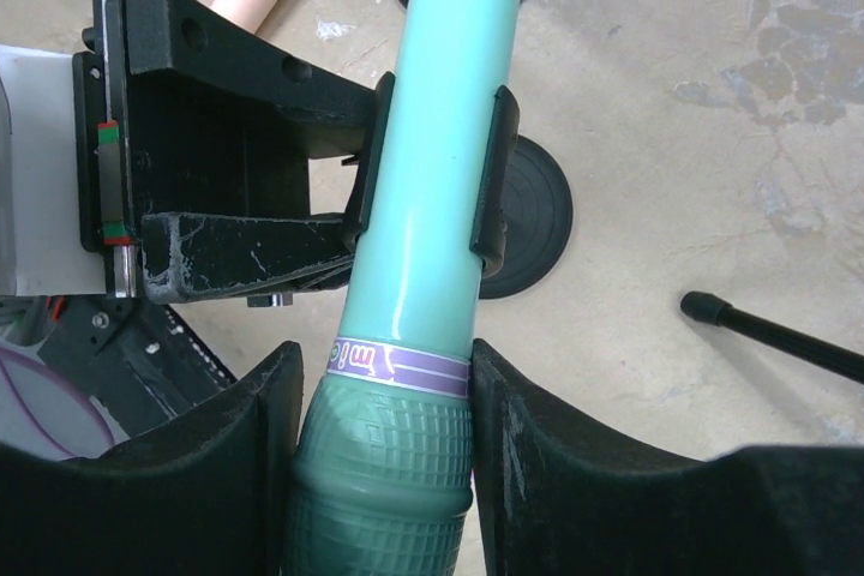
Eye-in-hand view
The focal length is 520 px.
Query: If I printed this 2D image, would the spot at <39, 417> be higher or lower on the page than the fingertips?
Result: lower
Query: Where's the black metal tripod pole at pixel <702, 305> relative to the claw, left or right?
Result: right
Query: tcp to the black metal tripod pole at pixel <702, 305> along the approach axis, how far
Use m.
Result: 0.110
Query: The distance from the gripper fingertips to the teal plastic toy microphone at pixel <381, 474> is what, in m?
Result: 0.047
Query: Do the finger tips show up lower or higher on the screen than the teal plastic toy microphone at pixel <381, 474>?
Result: higher
